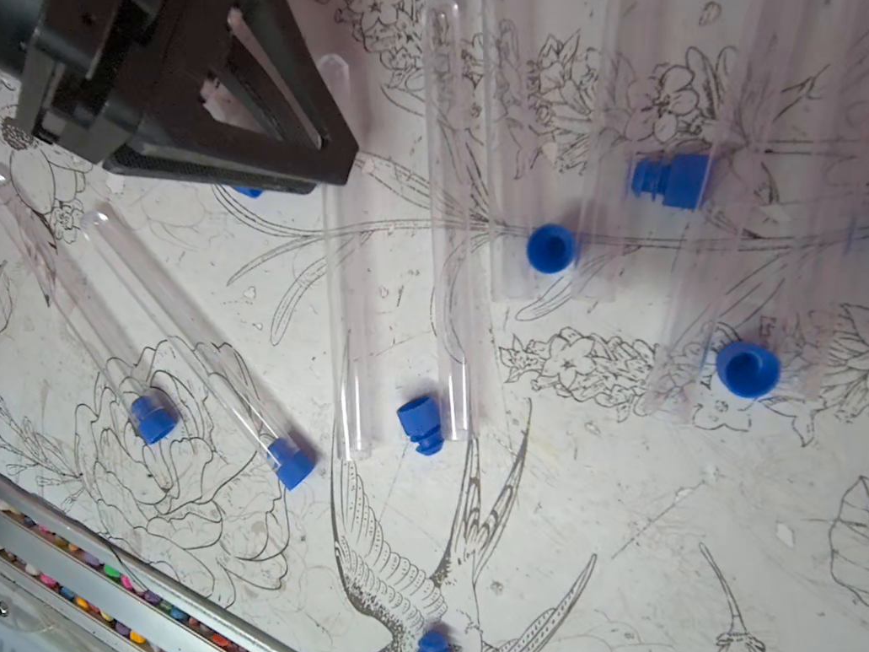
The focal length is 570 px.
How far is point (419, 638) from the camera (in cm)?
25.2
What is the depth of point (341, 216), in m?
0.236
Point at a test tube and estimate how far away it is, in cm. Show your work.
Pixel: (164, 299)
Endpoints: (91, 211), (306, 477)
Span in the image = √((306 − 91)² + (477 − 211)²) = 342 px
True span ≈ 16.0 cm
Depth = focal length × true span / span in the image = 570 × 16.0 / 342 = 26.7 cm
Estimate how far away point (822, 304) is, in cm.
18.1
